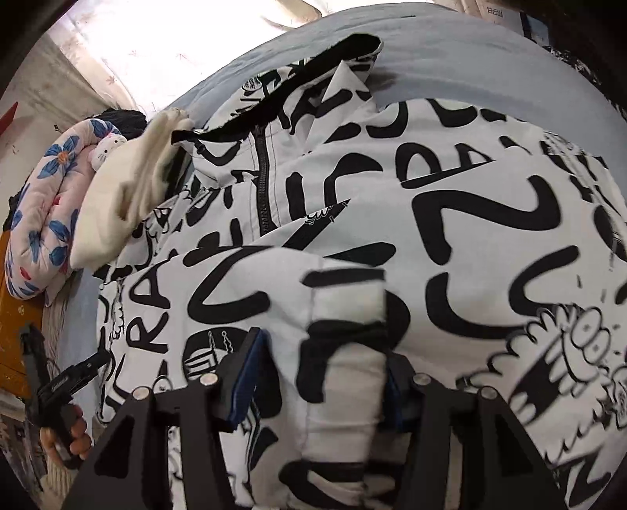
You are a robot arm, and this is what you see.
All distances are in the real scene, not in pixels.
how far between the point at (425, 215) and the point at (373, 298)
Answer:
3.1in.
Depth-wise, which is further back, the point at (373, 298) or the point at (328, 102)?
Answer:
The point at (328, 102).
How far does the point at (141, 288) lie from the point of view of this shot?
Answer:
9.1in.
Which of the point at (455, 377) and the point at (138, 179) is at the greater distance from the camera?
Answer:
The point at (138, 179).
